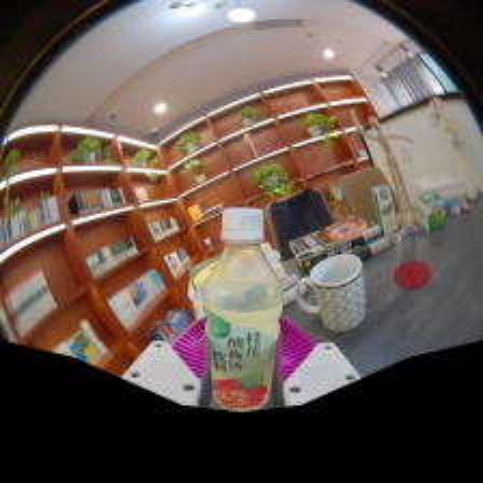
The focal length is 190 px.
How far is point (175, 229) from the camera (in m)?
2.47
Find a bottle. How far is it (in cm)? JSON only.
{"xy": [240, 309], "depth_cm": 9.6}
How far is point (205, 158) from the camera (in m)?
2.38
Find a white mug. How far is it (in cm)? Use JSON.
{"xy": [335, 290], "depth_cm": 20.6}
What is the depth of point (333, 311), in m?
0.22
